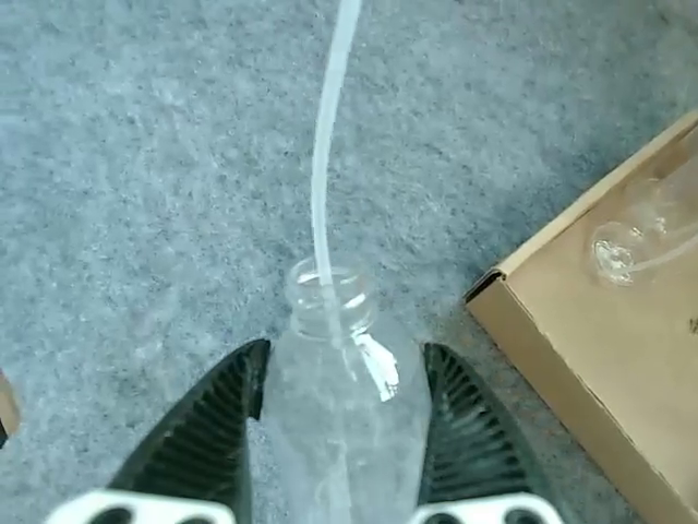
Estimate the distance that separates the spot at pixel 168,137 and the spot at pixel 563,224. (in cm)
approx 18.5 cm

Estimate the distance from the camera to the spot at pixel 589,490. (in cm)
The camera is 20.8 cm from the spot at pixel 589,490.

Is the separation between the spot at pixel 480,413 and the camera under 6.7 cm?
Nope

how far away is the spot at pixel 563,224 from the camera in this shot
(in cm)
20.6 cm from the camera.

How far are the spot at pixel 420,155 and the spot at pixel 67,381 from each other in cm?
Close to 18.9 cm.

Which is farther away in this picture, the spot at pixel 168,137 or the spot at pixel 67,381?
The spot at pixel 168,137, I'd say.

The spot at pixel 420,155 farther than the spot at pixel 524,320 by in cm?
Approximately 6.3 cm.

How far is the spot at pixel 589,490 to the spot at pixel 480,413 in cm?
Straight line: 14.8 cm.

